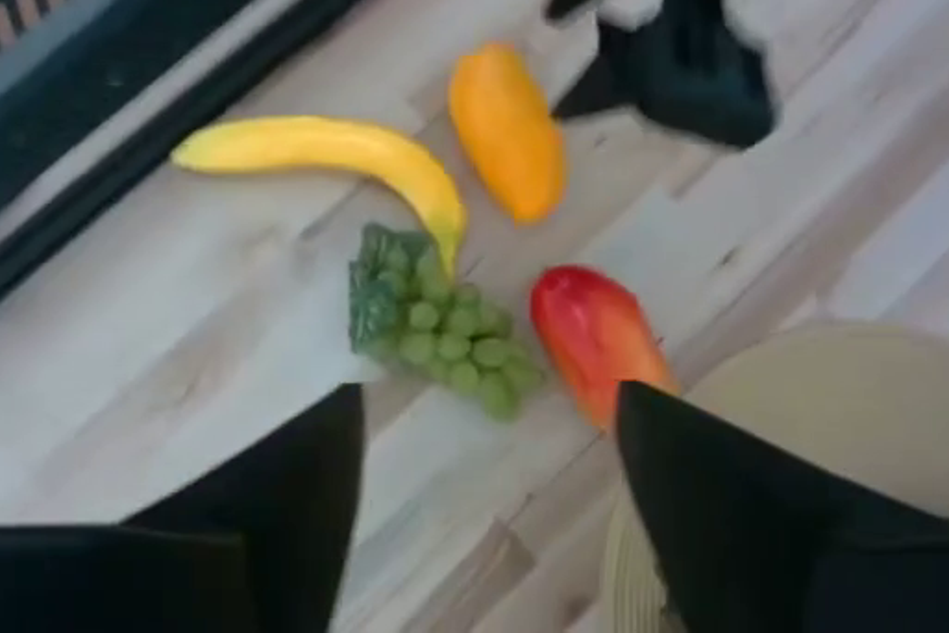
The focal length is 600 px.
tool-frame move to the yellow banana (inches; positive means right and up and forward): [-4, 1, 11]
